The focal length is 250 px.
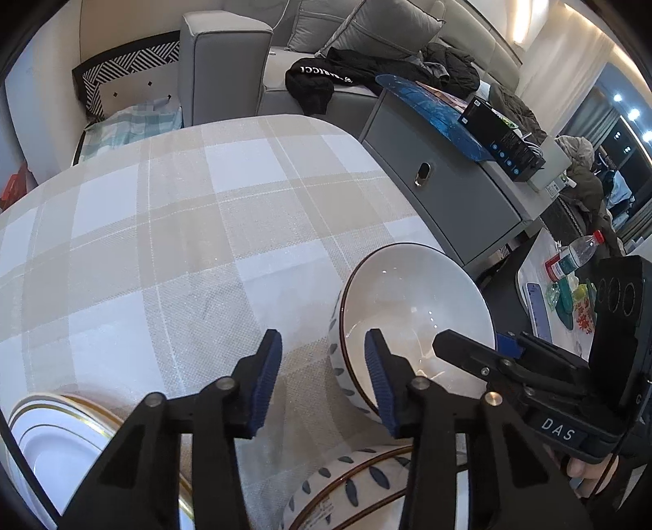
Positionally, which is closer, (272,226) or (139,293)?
(139,293)

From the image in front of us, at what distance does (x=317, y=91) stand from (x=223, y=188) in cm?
54.9

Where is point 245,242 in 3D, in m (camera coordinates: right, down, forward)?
(-0.062, -0.022, 0.191)

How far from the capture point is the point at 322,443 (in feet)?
0.454

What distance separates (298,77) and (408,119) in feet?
1.072

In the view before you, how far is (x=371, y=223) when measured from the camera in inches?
9.42

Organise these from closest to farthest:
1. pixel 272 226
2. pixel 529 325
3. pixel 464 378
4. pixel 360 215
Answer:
pixel 464 378 → pixel 272 226 → pixel 360 215 → pixel 529 325

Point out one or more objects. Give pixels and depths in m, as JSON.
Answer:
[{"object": "worktop", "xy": [163, 245], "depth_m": 0.168}]

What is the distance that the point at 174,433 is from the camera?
0.200 feet

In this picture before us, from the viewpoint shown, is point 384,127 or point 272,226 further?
point 384,127

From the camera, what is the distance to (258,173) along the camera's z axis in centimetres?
22.9

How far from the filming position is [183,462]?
0.103 meters

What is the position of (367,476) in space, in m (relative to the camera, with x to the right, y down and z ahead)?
(0.018, 0.083, 0.073)

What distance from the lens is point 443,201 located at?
1.517 ft

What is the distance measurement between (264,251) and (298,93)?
0.585 meters

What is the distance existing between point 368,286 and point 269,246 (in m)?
0.088

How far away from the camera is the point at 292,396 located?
14.9 cm

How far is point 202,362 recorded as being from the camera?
0.141 meters
